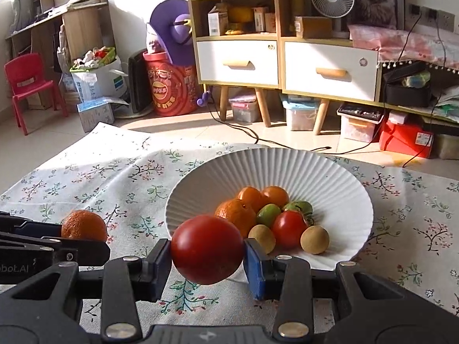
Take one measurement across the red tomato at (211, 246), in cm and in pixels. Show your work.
Physical size ≈ 3.2 cm
Edge pixels: (174, 265), (239, 233)
Size in the image = √((239 - 174)² + (265 - 233)²) = 72 px
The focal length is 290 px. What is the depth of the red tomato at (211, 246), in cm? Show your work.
Distance from the camera = focal length × physical size / size in the image = 290 × 3.2 / 72 = 12.9 cm
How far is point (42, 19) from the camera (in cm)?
153.1
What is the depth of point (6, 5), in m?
1.670
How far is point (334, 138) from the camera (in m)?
1.096
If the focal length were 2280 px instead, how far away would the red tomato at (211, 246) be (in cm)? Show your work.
Distance from the camera = focal length × physical size / size in the image = 2280 × 3.2 / 72 = 101.3 cm
